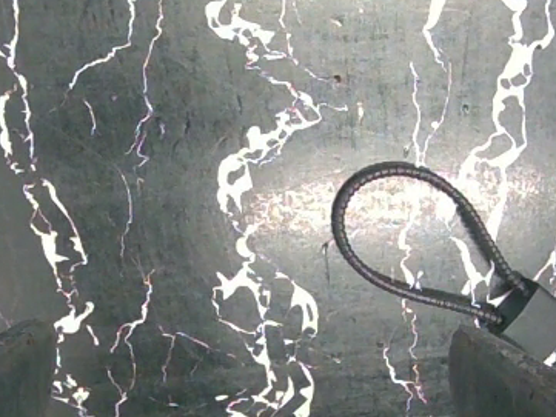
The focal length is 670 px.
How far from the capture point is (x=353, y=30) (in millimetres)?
306

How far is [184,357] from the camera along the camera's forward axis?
33.3cm

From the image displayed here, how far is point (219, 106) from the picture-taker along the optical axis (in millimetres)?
306

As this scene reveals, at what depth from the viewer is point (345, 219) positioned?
328mm

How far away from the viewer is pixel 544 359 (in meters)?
0.339

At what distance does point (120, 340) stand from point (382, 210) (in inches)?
5.70

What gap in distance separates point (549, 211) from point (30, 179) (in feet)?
0.833

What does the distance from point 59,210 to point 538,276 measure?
244mm

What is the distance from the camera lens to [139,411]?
1.108 feet

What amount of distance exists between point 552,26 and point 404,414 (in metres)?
0.210

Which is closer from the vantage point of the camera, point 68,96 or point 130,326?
point 68,96

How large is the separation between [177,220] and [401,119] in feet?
0.380

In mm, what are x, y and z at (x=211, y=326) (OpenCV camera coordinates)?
(-33, 60, 331)

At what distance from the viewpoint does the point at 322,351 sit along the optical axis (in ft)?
1.128

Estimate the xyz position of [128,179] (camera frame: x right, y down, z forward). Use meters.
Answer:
(-0.069, -0.013, 0.308)

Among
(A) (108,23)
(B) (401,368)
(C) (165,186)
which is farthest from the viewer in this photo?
(B) (401,368)

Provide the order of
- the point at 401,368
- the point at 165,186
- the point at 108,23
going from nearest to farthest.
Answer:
the point at 108,23 → the point at 165,186 → the point at 401,368

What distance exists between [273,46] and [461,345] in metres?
0.195

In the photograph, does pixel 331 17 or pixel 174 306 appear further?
pixel 174 306

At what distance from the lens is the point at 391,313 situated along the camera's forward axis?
344 millimetres

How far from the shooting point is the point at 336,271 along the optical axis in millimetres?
334

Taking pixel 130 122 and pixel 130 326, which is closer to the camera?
pixel 130 122

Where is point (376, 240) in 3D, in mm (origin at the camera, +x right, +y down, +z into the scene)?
(49, 16, 333)
